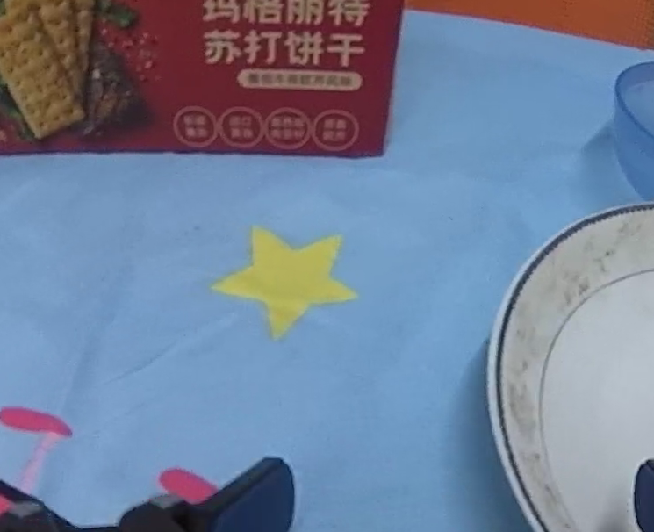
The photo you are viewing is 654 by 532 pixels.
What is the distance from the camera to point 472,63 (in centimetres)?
34.0

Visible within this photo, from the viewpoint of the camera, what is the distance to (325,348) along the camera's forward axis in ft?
0.672

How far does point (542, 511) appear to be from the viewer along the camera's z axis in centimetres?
13.2

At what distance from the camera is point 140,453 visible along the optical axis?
178mm

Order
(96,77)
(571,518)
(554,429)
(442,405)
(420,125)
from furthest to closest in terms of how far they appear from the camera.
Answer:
(420,125) > (96,77) > (442,405) > (554,429) > (571,518)

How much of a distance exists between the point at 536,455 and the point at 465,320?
6.4 centimetres

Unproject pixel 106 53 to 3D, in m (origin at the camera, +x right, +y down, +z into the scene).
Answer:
(-0.092, -0.085, 0.245)

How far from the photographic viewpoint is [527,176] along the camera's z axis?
0.882 ft

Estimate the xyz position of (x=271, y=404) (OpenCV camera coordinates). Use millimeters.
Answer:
(-17, 40, 190)

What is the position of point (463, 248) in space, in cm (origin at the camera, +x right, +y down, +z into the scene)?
(5.0, -0.6, 23.6)

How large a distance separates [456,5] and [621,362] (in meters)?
0.665

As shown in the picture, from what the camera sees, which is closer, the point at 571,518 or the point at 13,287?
the point at 571,518

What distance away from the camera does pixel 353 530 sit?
0.531 ft

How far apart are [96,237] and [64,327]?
43 mm

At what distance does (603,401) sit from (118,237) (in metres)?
0.181

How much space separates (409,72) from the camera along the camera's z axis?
33.1 centimetres

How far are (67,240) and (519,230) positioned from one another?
17.6cm

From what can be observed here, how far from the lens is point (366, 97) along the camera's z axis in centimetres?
25.6

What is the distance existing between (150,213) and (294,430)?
11.2cm

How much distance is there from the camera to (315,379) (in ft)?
0.646

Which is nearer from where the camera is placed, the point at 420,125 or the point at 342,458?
the point at 342,458

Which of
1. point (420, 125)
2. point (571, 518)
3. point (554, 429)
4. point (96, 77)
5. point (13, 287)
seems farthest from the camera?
point (420, 125)
